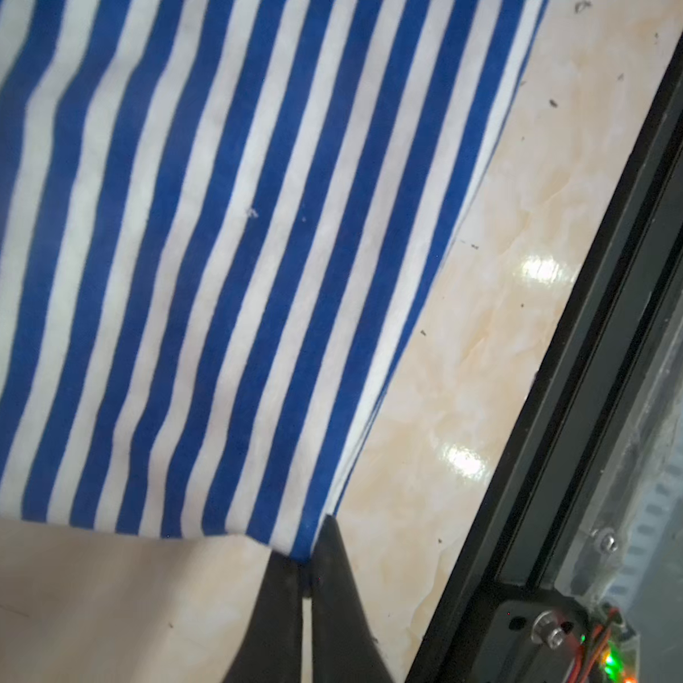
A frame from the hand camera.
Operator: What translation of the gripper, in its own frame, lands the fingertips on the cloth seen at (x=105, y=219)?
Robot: 4.4 cm left, 6.9 cm up and 2.8 cm forward
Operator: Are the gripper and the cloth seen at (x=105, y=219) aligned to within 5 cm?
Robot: no
